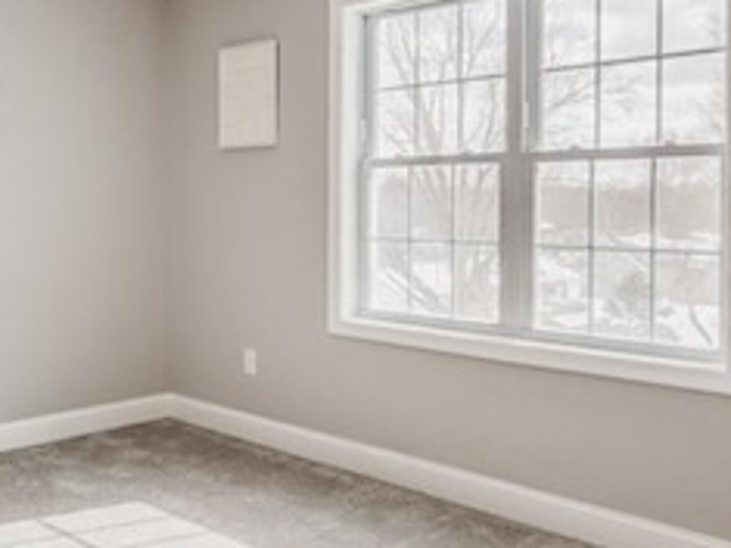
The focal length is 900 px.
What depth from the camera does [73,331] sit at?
4.85 m

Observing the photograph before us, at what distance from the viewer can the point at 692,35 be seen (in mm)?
3186

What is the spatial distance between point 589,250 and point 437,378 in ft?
2.94

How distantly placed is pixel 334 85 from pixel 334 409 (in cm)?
157

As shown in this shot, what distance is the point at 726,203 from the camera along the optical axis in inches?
119

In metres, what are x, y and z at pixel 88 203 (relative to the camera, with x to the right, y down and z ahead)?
(-1.53, -0.39, 4.89)

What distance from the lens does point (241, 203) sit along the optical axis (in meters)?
4.83

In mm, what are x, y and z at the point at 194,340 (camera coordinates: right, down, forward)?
(-988, 375, 5138)

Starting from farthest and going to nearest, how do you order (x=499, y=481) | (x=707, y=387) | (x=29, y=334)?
(x=29, y=334) → (x=499, y=481) → (x=707, y=387)

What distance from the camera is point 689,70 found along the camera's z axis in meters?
3.19

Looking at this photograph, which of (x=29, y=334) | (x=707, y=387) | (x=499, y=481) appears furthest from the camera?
(x=29, y=334)

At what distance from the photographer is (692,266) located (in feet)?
10.6

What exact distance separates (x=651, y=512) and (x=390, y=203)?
5.92ft

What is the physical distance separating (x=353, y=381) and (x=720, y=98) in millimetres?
2074

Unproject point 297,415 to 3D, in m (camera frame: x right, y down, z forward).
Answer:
(-0.35, 0.71, 4.59)

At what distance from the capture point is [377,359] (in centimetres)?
419

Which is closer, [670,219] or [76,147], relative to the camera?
[670,219]

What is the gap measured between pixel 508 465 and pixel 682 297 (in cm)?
98

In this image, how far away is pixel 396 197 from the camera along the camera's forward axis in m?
4.25

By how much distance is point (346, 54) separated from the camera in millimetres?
4285

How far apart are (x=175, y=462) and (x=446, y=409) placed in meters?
1.41

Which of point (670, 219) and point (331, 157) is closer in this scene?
point (670, 219)

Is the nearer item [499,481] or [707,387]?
[707,387]
